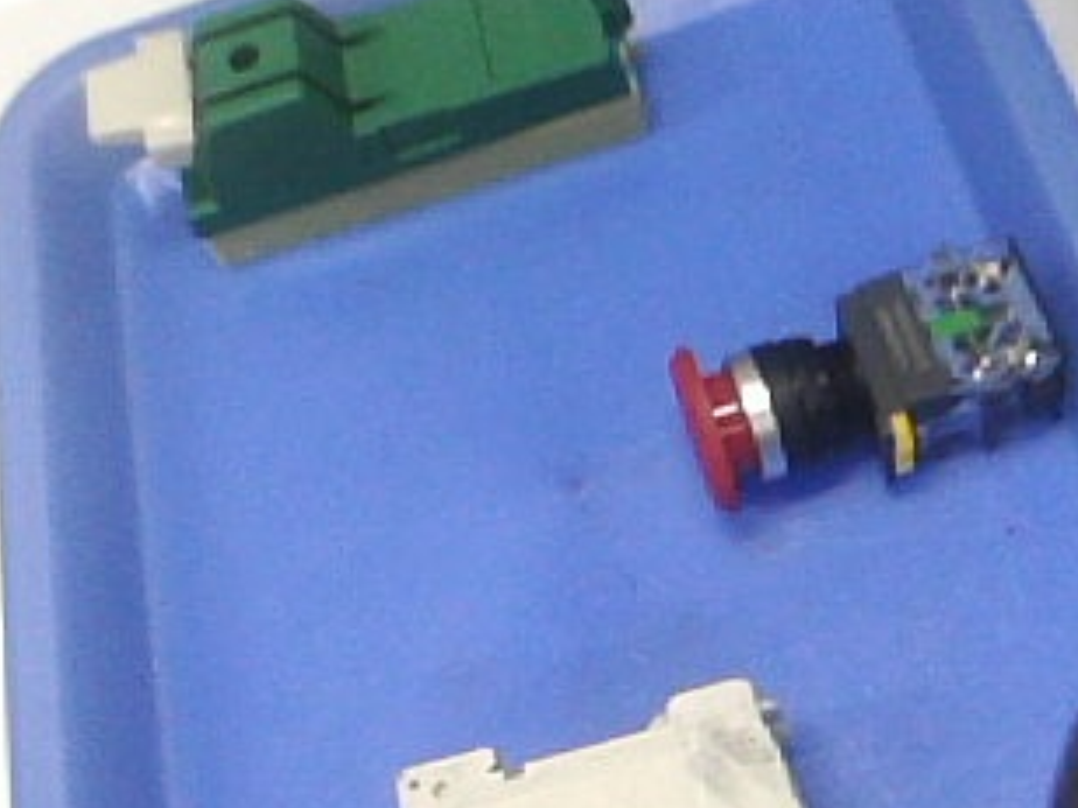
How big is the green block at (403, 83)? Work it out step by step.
Actual size ≈ 11.0 cm
Edges: (193, 149), (627, 14)
Size in the image = √((627 - 193)² + (149 - 14)²) = 455 px
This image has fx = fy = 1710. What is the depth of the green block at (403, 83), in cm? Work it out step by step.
Depth = focal length × actual size / size in the image = 1710 × 11.0 / 455 = 41.3 cm
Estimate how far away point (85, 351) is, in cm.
43.3
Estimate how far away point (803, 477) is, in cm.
37.6
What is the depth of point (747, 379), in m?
0.357
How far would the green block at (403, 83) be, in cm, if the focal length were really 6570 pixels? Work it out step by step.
Depth = focal length × actual size / size in the image = 6570 × 11.0 / 455 = 158.8 cm
